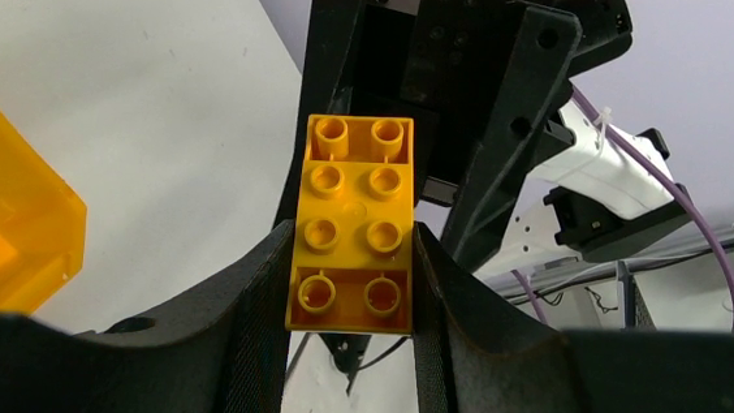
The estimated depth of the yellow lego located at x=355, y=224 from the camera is 0.134 meters.
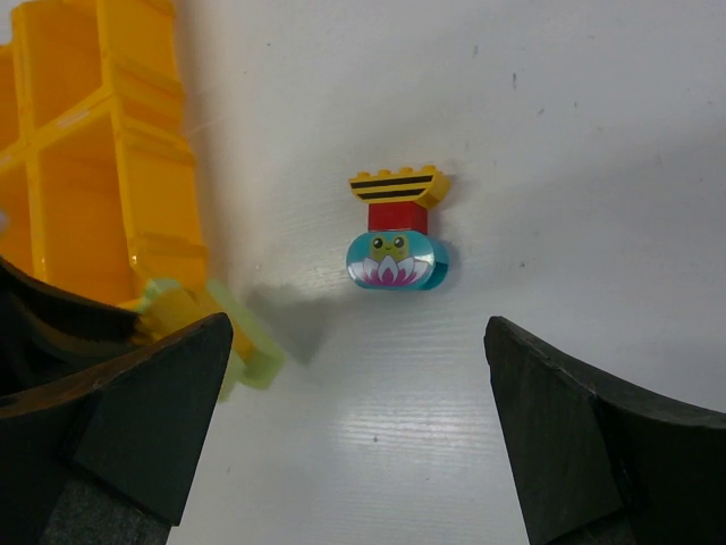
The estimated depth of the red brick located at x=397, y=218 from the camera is 0.291 meters.
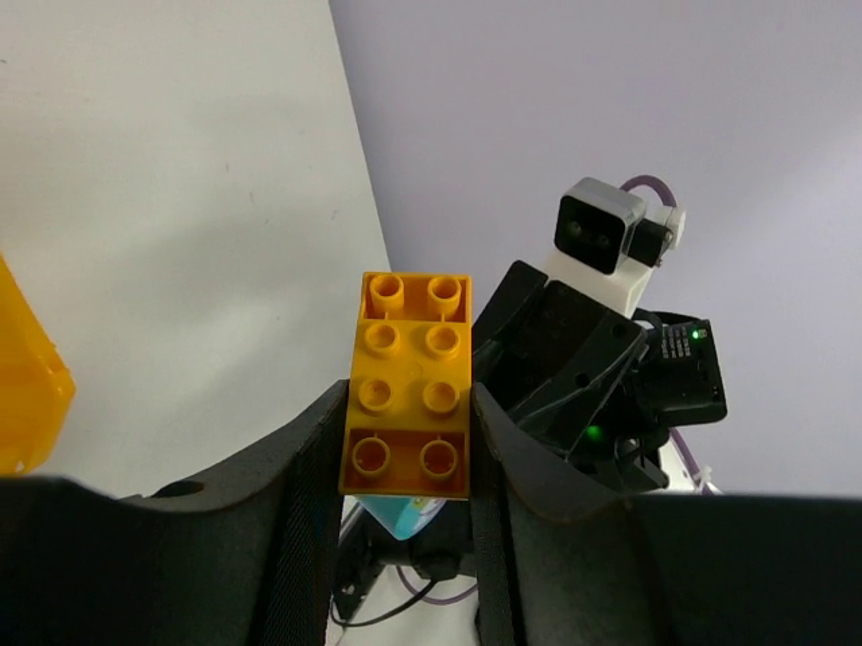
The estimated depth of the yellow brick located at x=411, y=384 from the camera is 0.134 meters.
